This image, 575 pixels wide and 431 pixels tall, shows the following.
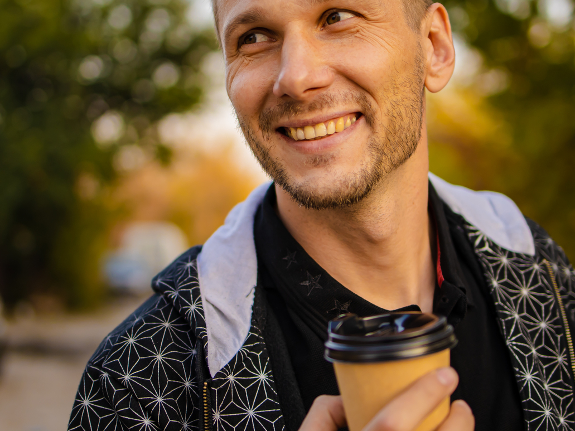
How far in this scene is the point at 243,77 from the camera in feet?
5.78

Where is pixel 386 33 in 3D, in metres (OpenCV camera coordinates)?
(0.23, -0.43, 1.76)

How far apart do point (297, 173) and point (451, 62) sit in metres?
0.67

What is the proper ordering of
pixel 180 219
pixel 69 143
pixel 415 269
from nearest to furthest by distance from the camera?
pixel 415 269
pixel 69 143
pixel 180 219

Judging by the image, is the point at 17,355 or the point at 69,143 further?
the point at 69,143

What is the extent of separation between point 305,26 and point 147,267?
31.9 m

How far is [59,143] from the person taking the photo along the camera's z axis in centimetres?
2087

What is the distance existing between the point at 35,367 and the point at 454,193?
1284 centimetres

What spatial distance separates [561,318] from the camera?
6.56ft

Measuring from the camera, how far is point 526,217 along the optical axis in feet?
7.42

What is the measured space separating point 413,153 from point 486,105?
1492 centimetres

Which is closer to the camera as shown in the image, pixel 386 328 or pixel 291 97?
pixel 386 328

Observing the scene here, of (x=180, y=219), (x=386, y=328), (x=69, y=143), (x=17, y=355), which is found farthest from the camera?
(x=180, y=219)

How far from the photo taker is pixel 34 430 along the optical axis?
908 centimetres

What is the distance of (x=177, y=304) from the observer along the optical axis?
5.66ft

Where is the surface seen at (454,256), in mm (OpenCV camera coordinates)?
(450, 109, 2001)

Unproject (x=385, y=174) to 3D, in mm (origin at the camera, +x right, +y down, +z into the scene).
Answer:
(231, -96, 1751)

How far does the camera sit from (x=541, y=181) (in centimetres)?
1648

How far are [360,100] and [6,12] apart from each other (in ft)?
69.8

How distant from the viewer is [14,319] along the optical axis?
22.1 metres

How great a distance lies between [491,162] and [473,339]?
18753mm

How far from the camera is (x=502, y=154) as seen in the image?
18812 millimetres
